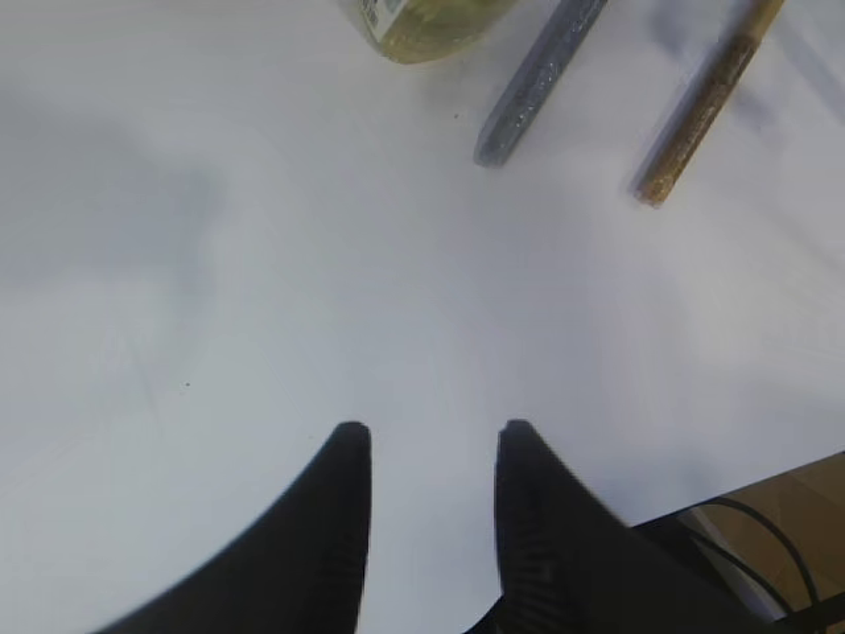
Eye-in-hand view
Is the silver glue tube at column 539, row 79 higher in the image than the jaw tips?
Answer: Yes
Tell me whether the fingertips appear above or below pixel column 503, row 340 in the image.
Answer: Below
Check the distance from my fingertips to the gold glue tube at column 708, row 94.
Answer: About 29.2 cm
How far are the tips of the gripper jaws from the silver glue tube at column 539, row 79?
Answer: About 23.9 cm
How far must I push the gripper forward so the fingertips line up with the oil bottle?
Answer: About 17.7 cm
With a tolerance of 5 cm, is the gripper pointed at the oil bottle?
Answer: No
